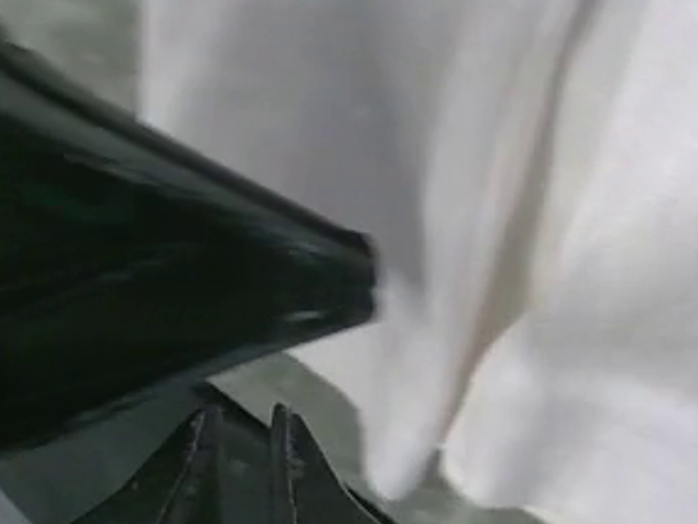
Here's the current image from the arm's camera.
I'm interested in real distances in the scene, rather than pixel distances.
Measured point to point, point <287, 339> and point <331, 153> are 61 mm apart.
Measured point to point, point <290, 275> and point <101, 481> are 206 mm apart.
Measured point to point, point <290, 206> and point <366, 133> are 44 mm apart.
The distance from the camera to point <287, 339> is 176 mm.
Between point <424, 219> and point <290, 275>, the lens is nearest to point <290, 275>.
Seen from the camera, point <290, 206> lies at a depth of 176 mm.
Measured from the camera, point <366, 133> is 213 mm away.
